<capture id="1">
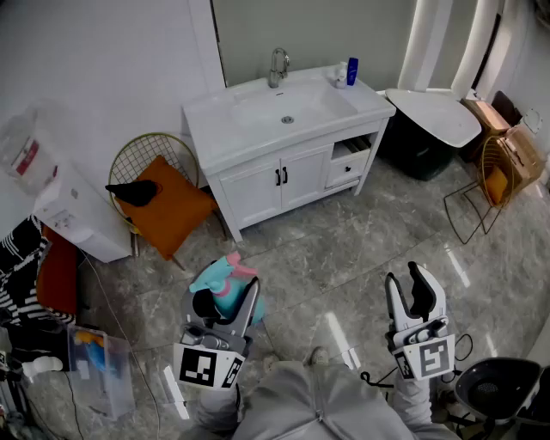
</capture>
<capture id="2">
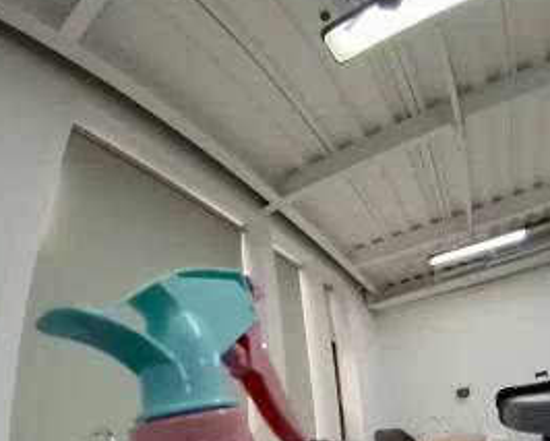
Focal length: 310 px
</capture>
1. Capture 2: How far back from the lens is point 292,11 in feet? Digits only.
5.3
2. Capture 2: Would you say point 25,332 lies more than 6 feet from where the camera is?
No
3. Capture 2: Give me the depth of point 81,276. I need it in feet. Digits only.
3.9
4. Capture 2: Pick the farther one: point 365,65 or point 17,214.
point 365,65
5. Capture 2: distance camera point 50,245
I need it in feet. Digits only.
3.7
